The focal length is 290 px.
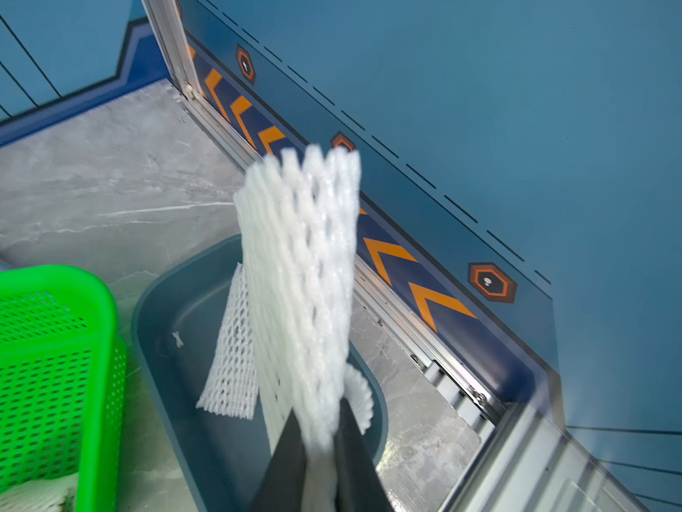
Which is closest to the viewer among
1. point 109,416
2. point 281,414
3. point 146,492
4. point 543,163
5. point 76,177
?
point 281,414

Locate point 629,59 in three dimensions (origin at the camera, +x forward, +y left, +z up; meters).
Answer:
(0.139, -0.131, 0.083)

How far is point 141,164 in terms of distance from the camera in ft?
1.34

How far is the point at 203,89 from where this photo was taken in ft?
1.76

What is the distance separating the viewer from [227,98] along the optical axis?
1.575 feet

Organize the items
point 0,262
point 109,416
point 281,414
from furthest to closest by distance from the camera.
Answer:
1. point 0,262
2. point 109,416
3. point 281,414

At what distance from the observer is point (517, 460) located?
1.030ft

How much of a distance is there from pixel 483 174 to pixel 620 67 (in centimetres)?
8.7

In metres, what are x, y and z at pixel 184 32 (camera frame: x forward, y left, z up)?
(0.459, 0.265, 0.352)

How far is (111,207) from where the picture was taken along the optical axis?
0.37m

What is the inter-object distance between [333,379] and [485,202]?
0.21m

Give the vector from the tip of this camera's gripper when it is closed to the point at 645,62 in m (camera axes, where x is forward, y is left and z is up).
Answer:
(0.040, -0.142, 0.129)

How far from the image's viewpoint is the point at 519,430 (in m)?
0.33

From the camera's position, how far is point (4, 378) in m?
0.27

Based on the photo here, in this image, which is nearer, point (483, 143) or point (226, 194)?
point (483, 143)

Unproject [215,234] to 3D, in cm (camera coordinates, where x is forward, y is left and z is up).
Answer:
(37.4, 17.1, 2.7)

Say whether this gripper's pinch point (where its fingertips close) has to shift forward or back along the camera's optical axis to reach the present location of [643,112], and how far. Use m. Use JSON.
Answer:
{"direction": "forward", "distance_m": 0.050}

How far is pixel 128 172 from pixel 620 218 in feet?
1.75

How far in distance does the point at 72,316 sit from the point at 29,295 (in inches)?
1.68

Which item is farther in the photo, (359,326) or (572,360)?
(359,326)

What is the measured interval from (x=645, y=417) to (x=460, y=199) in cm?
21.1

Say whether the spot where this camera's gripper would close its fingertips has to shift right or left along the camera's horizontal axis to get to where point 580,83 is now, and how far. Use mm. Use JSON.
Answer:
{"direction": "right", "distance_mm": 129}

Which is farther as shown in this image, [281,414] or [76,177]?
[76,177]

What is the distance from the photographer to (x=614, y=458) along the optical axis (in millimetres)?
296

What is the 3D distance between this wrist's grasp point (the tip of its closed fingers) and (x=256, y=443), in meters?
0.23

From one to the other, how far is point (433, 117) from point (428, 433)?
0.947ft

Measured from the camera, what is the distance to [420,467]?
30.0 centimetres
